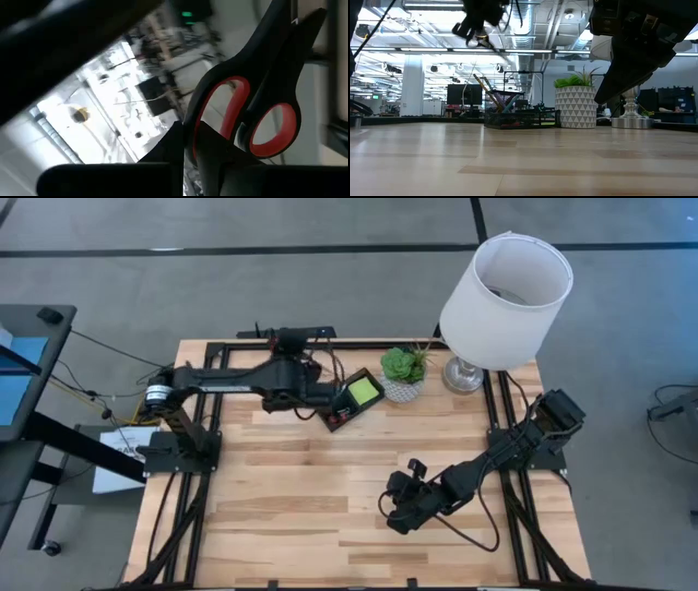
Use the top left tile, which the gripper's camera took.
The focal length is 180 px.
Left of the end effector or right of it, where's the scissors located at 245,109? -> Right
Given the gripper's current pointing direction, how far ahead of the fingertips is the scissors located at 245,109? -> 0.8 centimeters
